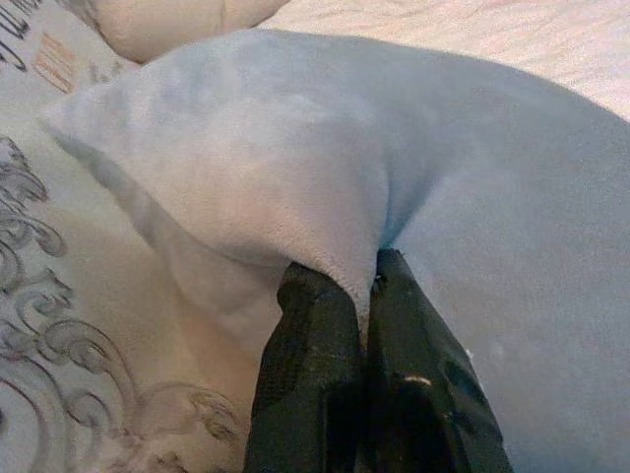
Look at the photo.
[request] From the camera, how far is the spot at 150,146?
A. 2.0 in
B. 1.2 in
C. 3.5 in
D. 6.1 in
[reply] D.
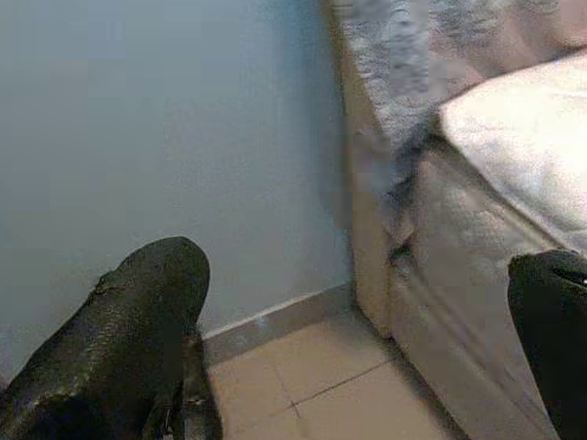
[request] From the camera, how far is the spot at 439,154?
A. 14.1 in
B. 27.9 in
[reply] B.
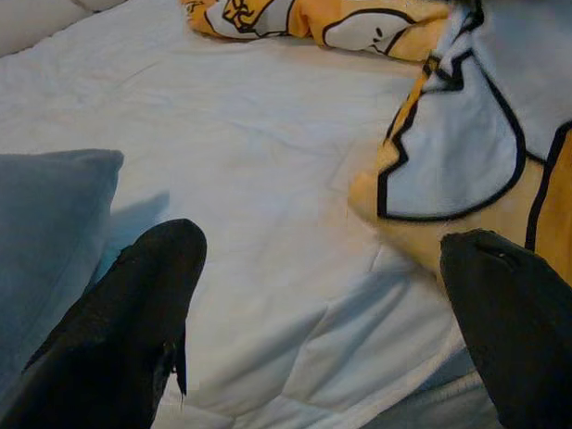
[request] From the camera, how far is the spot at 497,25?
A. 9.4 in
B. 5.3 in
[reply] A.
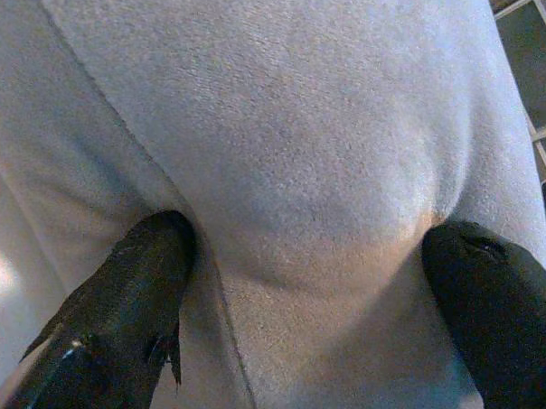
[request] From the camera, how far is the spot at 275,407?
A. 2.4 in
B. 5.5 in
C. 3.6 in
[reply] C.
